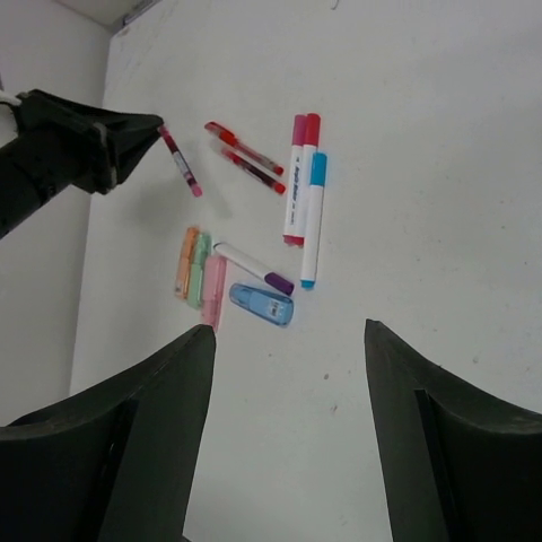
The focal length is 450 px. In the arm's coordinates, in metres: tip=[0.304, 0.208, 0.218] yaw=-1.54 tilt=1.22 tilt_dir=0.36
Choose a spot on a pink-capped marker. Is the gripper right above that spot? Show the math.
Pink-capped marker: pixel (291, 237)
Going straight down, the gripper lands at: (498, 350)
Error right in the image: about -0.171 m
Error up in the image: about 0.111 m
Image right, in the arm's axes = (cos(yaw), sin(yaw)) = (cos(-1.54), sin(-1.54)) = (0.031, -1.000)
Image up, in the arm's axes = (-sin(yaw), cos(yaw)) = (1.000, 0.031)
Move = error right * image right + error up * image up = -0.171 * (0.031, -1.000) + 0.111 * (1.000, 0.031) = (0.106, 0.174) m
Goal = tip + move = (0.304, 0.208) + (0.106, 0.174) = (0.410, 0.382) m
Distance to move = sqrt(0.106^2 + 0.174^2) = 0.204 m
Lined up (within 0.02 m)? 0.204 >= 0.02, so no
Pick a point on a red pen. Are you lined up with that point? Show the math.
Red pen: pixel (216, 129)
Going straight down, the gripper lands at: (498, 350)
Error right in the image: about -0.277 m
Error up in the image: about 0.262 m
Image right, in the arm's axes = (cos(yaw), sin(yaw)) = (cos(-1.54), sin(-1.54)) = (0.031, -1.000)
Image up, in the arm's axes = (-sin(yaw), cos(yaw)) = (1.000, 0.031)
Move = error right * image right + error up * image up = -0.277 * (0.031, -1.000) + 0.262 * (1.000, 0.031) = (0.253, 0.285) m
Goal = tip + move = (0.304, 0.208) + (0.253, 0.285) = (0.557, 0.493) m
Distance to move = sqrt(0.253^2 + 0.285^2) = 0.381 m
Lined up (within 0.02 m)? 0.381 >= 0.02, so no
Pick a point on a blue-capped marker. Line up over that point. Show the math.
Blue-capped marker: pixel (316, 189)
Going straight down, the gripper lands at: (498, 350)
Error right in the image: about -0.138 m
Error up in the image: about 0.149 m
Image right, in the arm's axes = (cos(yaw), sin(yaw)) = (cos(-1.54), sin(-1.54)) = (0.031, -1.000)
Image up, in the arm's axes = (-sin(yaw), cos(yaw)) = (1.000, 0.031)
Move = error right * image right + error up * image up = -0.138 * (0.031, -1.000) + 0.149 * (1.000, 0.031) = (0.145, 0.143) m
Goal = tip + move = (0.304, 0.208) + (0.145, 0.143) = (0.449, 0.351) m
Distance to move = sqrt(0.145^2 + 0.143^2) = 0.204 m
Lined up before moving (within 0.02 m)? 0.204 >= 0.02, so no
